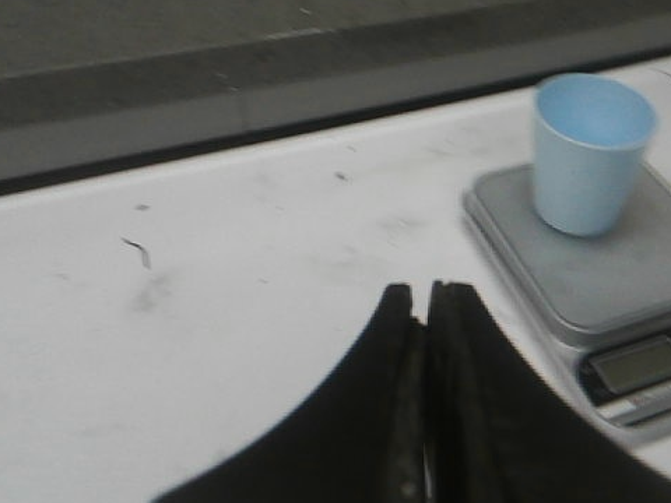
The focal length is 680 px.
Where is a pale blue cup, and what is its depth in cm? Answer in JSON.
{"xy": [594, 125], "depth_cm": 45.1}
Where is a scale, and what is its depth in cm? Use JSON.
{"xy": [653, 323], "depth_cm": 41.5}
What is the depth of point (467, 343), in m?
0.096
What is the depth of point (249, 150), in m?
0.561
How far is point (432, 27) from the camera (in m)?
0.562
